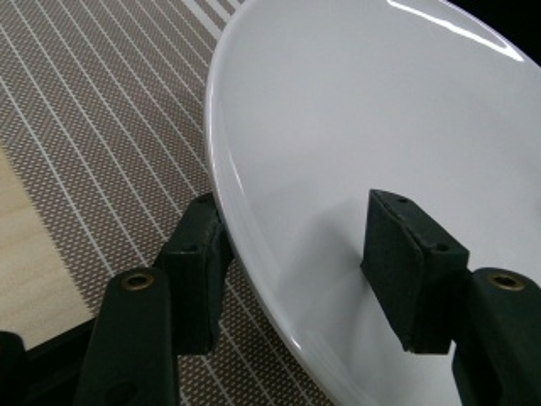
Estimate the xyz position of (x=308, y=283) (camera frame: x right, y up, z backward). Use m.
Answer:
(0.010, -0.021, -0.094)

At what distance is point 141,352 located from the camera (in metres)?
0.053

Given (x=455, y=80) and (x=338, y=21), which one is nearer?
(x=338, y=21)

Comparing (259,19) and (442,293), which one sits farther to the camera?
(259,19)

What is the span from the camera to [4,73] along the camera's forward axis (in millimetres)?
175

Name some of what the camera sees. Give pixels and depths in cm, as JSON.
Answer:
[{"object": "plate", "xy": [418, 127], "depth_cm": 17.6}]

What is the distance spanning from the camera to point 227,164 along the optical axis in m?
0.098

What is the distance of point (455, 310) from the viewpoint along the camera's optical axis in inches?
2.80

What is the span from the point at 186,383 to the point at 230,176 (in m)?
0.080

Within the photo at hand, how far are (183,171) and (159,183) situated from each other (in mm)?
15

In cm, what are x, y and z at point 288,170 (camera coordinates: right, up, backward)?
(0.6, 1.0, -11.5)

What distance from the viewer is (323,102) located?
0.148 m

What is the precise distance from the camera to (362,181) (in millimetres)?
139

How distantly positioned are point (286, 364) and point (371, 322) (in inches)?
2.60

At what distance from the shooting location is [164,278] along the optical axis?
70 millimetres

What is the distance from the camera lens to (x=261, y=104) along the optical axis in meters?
0.120

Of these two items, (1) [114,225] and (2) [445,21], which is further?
(2) [445,21]

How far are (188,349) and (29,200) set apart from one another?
109mm
